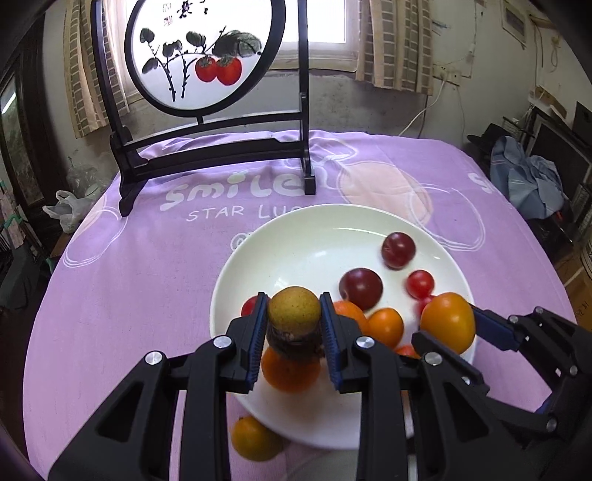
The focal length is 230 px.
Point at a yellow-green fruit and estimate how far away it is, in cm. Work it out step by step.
Pixel: (295, 309)
Edges: (270, 300), (318, 320)
Span in the image = √((318 − 270)² + (320 − 300)²) = 52 px
True span ≈ 2.6 cm
Distance from the camera = focal length × true span / span in the image = 230 × 2.6 / 52 = 11.5 cm
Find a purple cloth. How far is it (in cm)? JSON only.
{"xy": [128, 291], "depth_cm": 22.6}
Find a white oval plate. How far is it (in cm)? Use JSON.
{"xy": [307, 248], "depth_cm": 25.6}
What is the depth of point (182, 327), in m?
0.20
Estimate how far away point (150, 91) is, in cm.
27.6
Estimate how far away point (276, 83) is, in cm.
76.7
